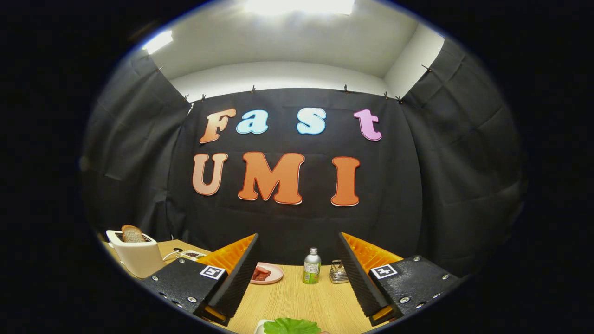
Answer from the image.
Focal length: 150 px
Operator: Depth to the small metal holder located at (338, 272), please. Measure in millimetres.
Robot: 434 millimeters
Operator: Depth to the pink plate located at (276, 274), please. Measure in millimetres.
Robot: 488 millimeters
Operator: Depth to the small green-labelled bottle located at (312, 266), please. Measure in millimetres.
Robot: 423 millimeters
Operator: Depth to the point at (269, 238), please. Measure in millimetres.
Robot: 751 millimeters
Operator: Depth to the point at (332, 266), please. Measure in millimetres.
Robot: 485 millimeters
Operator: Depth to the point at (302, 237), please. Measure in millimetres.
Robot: 741 millimeters
